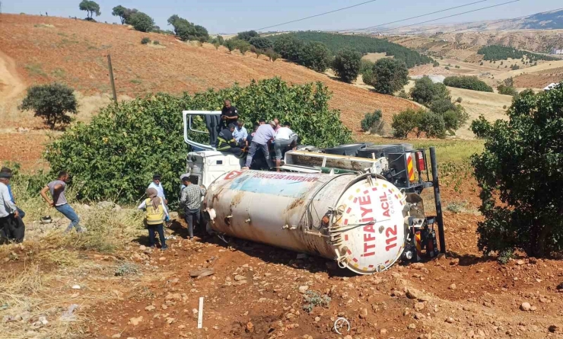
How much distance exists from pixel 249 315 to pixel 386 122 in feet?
136

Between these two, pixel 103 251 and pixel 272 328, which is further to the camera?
pixel 103 251

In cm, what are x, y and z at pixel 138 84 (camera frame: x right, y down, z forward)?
(-1447, -852, 5188)

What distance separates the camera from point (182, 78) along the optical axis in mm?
56250

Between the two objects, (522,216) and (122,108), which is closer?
(522,216)

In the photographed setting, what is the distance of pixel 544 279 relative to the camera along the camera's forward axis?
716 cm

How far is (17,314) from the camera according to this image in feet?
23.1

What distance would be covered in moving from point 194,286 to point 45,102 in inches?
1400

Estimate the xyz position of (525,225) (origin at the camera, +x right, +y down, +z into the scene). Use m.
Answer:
(3.90, 0.89, 8.23)

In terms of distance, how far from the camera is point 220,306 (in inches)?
308

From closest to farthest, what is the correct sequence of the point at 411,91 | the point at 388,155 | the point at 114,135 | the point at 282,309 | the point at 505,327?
1. the point at 505,327
2. the point at 282,309
3. the point at 388,155
4. the point at 114,135
5. the point at 411,91

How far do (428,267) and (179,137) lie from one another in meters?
8.52

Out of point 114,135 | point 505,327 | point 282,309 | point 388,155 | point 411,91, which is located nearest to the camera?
point 505,327

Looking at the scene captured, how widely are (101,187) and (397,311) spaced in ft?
32.2

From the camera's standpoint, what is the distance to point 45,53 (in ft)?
195

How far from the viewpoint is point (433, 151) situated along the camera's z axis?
338 inches

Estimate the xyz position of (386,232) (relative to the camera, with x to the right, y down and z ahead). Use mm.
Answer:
(1653, 998, 8125)

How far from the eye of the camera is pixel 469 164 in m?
20.2

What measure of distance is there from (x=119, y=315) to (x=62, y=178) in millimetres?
3980

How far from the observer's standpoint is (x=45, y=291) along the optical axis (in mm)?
7898

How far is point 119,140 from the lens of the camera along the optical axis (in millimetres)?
14109

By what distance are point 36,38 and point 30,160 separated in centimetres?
4518

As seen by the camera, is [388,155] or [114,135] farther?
[114,135]
